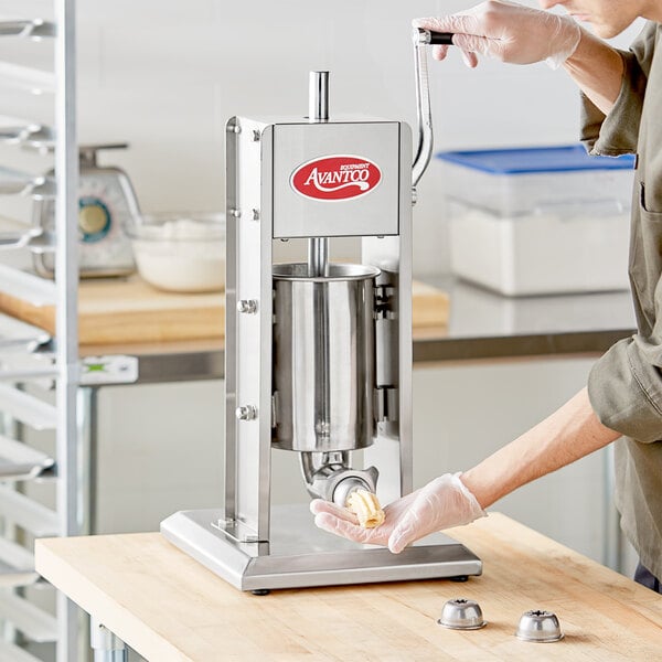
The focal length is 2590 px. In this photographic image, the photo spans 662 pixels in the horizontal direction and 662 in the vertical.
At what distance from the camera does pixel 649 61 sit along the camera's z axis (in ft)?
10.7

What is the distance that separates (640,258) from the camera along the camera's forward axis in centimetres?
310

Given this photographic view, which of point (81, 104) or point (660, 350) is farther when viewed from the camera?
point (81, 104)

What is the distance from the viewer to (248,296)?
9.57 feet

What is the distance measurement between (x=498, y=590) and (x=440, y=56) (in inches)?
24.6

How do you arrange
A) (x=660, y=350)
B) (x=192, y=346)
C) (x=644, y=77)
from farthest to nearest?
(x=192, y=346) > (x=644, y=77) > (x=660, y=350)

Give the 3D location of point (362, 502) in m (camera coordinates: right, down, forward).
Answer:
(0.03, 0.19, 2.85)

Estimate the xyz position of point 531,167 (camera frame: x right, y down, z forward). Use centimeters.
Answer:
(44, -36, 565)

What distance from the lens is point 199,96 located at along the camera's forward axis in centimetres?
551

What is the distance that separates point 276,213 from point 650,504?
2.00 feet

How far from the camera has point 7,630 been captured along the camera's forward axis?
5.52m

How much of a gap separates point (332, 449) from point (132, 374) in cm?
202

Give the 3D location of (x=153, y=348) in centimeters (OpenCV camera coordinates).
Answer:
(-34, 3, 496)

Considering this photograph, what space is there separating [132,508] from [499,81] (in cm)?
129

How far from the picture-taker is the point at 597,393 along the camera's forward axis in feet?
9.05

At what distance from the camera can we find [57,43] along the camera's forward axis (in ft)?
15.3

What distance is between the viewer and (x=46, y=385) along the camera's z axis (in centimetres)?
492

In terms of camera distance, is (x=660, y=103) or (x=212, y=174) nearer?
(x=660, y=103)

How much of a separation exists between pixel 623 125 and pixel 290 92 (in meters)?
2.37

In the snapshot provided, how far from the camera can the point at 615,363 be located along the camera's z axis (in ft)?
9.06

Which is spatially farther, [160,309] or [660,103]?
[160,309]

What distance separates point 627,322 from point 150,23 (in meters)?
1.18

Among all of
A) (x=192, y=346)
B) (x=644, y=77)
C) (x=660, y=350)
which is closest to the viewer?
(x=660, y=350)
